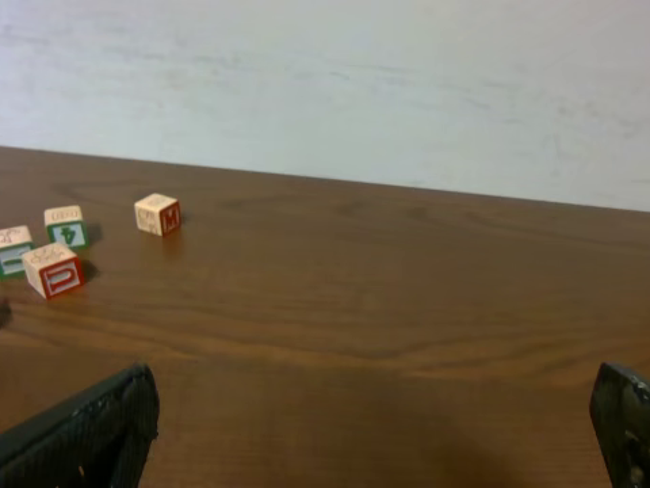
How far forward, along the gripper's axis, is the block located at (8, 243) from the tips of the jaws? -> roughly 25.4 cm
left/right distance from the fingertips to the block located at (8, 243) -> 29.9 cm left
